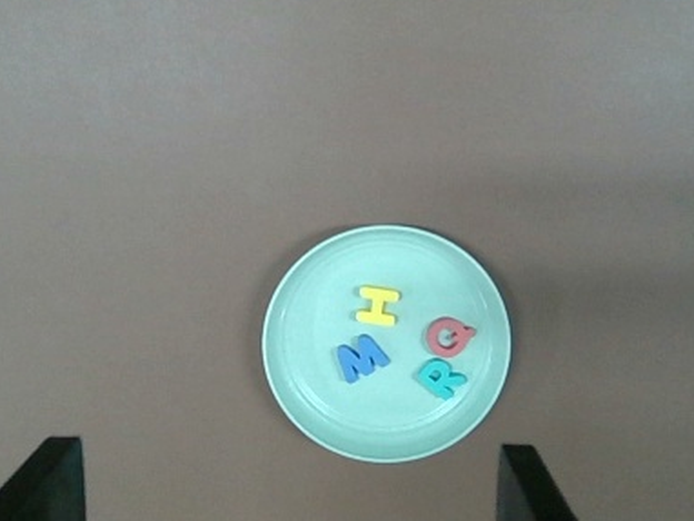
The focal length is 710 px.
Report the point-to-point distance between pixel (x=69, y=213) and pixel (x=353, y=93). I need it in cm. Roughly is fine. 25
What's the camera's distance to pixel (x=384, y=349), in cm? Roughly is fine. 59
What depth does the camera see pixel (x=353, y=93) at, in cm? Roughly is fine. 55
